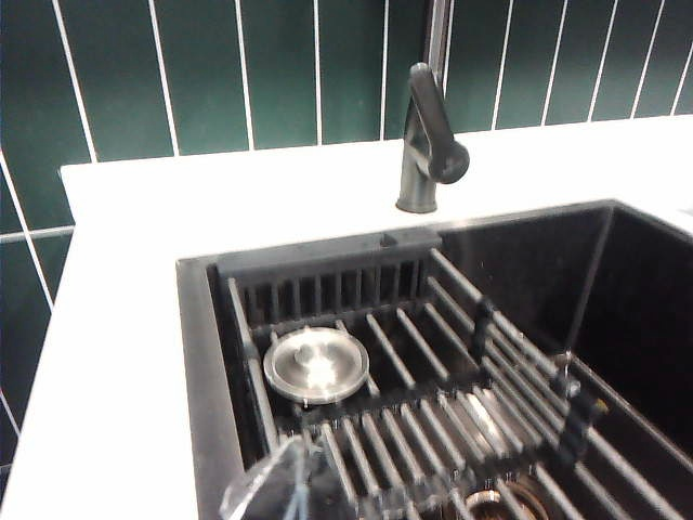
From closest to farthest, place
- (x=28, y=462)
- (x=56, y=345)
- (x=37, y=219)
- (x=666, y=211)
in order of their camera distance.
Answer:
(x=28, y=462) < (x=56, y=345) < (x=37, y=219) < (x=666, y=211)

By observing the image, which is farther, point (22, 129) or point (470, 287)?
point (22, 129)

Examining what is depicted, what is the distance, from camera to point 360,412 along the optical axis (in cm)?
37.5

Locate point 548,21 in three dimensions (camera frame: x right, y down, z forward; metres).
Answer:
(0.229, -0.286, 0.589)

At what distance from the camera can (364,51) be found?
52.7 cm

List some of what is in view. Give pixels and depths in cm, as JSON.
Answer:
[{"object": "round metal drain stopper", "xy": [316, 365], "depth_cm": 39.8}, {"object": "faucet", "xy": [427, 140], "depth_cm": 46.7}, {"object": "black slatted rack", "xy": [434, 412], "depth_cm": 38.6}, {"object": "sink", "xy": [195, 359], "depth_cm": 31.9}]

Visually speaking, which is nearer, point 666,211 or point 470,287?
point 470,287

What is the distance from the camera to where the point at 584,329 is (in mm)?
619

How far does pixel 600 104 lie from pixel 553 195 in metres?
0.18

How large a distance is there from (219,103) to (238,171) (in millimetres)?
73

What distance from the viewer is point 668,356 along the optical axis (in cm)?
51.6

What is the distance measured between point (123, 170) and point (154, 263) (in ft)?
0.41

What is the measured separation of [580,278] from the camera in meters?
0.59

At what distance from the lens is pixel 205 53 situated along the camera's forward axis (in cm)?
47.7

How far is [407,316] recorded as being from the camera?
19.41 inches

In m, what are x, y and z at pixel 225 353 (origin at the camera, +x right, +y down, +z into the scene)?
(-0.099, 0.070, 0.375)

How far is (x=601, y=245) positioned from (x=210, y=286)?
44.1 centimetres

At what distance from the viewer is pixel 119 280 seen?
1.349 feet
